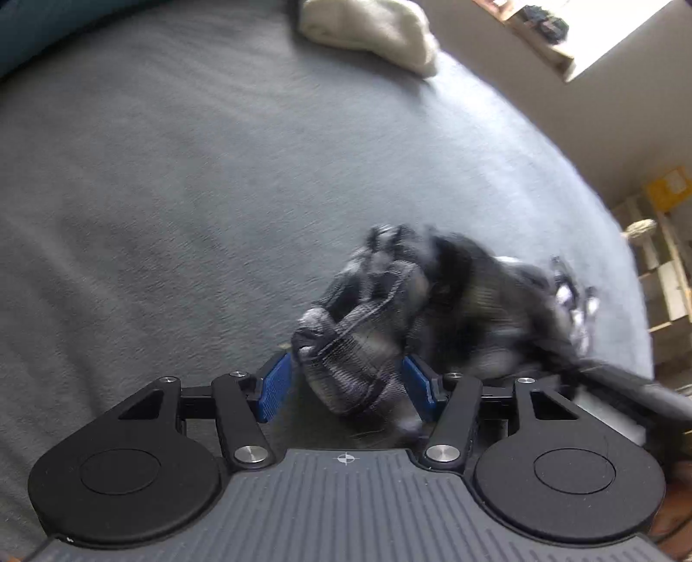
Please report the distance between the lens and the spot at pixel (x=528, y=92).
Around 103.5 centimetres
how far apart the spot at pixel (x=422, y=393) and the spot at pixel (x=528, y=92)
Around 146.8 centimetres
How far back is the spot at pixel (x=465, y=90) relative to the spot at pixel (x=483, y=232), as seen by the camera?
Around 18.1 centimetres
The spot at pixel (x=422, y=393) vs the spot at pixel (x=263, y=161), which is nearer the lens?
The spot at pixel (x=422, y=393)
